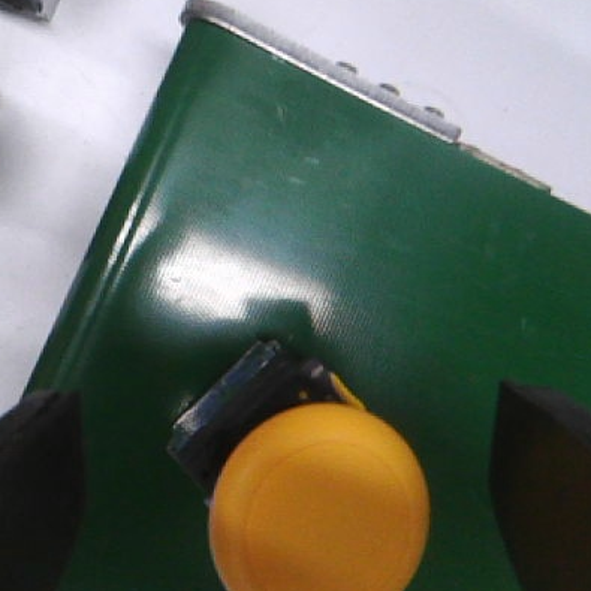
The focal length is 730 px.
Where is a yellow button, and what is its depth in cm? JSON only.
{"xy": [322, 503], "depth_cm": 12.5}
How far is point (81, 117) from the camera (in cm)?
25.0
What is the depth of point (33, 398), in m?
0.11
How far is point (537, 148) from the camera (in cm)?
28.4
